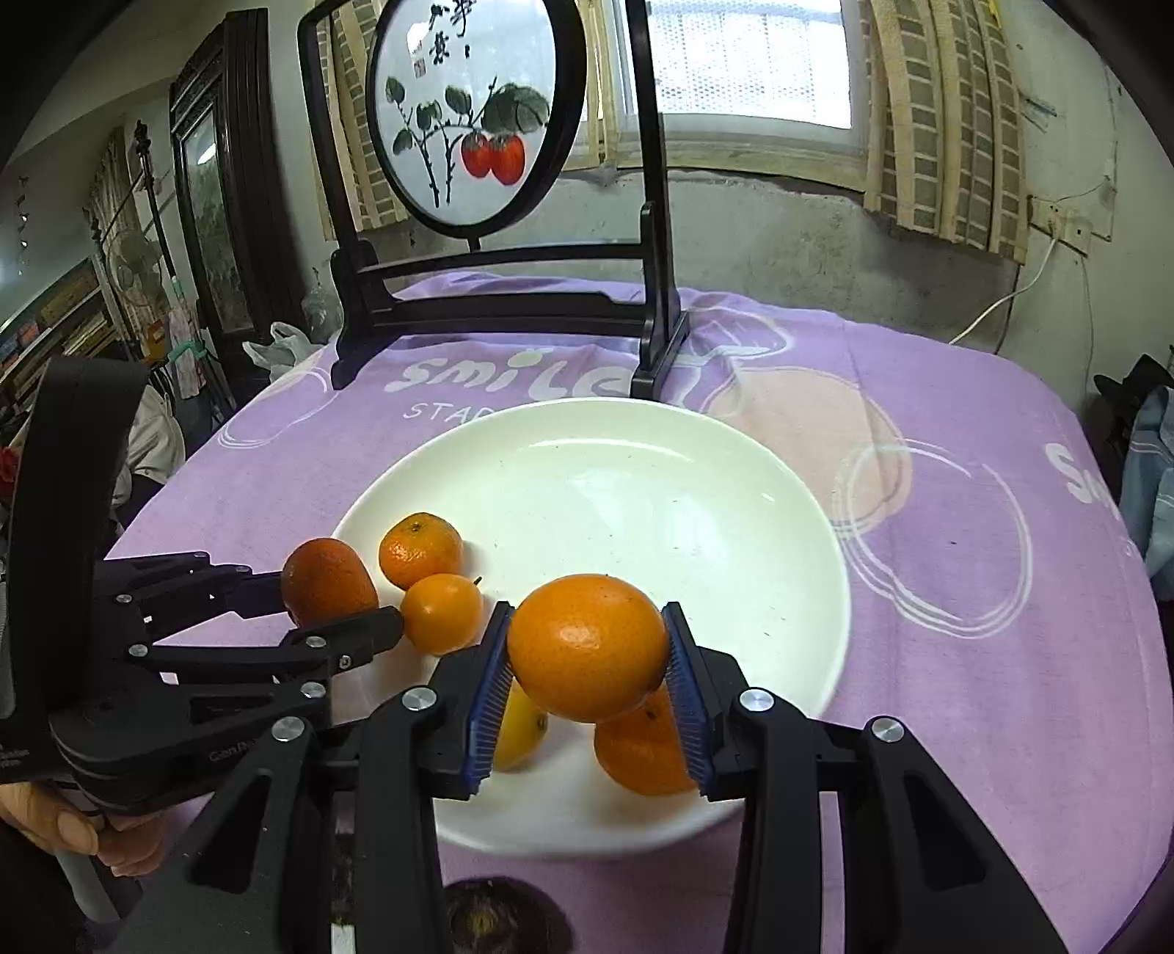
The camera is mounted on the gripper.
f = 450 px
Question: Pulled directly away from the camera, would the round painted screen lead the way ahead of the lighter orange at (587, 646)?
Answer: Yes

Question: If the round painted screen were picked up and set down right beside the lighter orange at (587, 646), would it have moved mostly away from the camera or toward the camera?
Answer: Toward the camera

